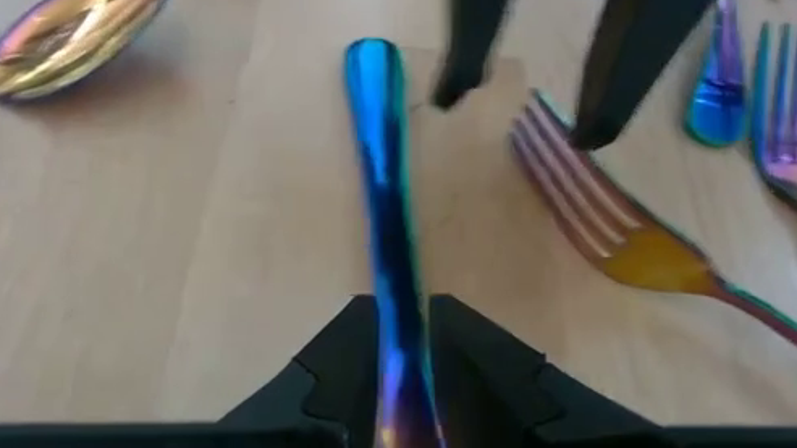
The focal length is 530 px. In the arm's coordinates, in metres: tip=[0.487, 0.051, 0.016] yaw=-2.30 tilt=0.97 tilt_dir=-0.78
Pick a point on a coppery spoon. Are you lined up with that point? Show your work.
Coppery spoon: at (83, 23)
Spot straight below the gripper: (404, 337)
Gap right in the picture: about -0.091 m
Gap up in the picture: about 0.087 m
Picture right, in the arm's axes = (cos(yaw), sin(yaw)) = (cos(-2.30), sin(-2.30)) = (-0.666, -0.746)
Picture up, in the arm's axes = (-sin(yaw), cos(yaw)) = (0.746, -0.666)
Move = gap right * picture right + gap up * picture up = -0.091 * (-0.666, -0.746) + 0.087 * (0.746, -0.666) = (0.126, 0.010) m
Goal = tip + move = (0.487, 0.051) + (0.126, 0.010) = (0.613, 0.061) m
Distance to move = sqrt(0.126^2 + 0.010^2) = 0.126 m
Lined up (within 0.02 m)? 0.126 >= 0.02, so no
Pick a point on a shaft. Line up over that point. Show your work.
Shaft: at (392, 283)
Spot straight below the gripper: (404, 337)
Gap right in the picture: about -0.002 m
Gap up in the picture: about 0.014 m
Picture right, in the arm's axes = (cos(yaw), sin(yaw)) = (cos(-2.30), sin(-2.30)) = (-0.666, -0.746)
Picture up, in the arm's axes = (-sin(yaw), cos(yaw)) = (0.746, -0.666)
Move = gap right * picture right + gap up * picture up = -0.002 * (-0.666, -0.746) + 0.014 * (0.746, -0.666) = (0.012, -0.008) m
Goal = tip + move = (0.487, 0.051) + (0.012, -0.008) = (0.499, 0.043) m
Distance to move = sqrt(0.012^2 + (-0.008)^2) = 0.014 m
Lined up already (within 0.02 m)? 0.014 < 0.02, so yes
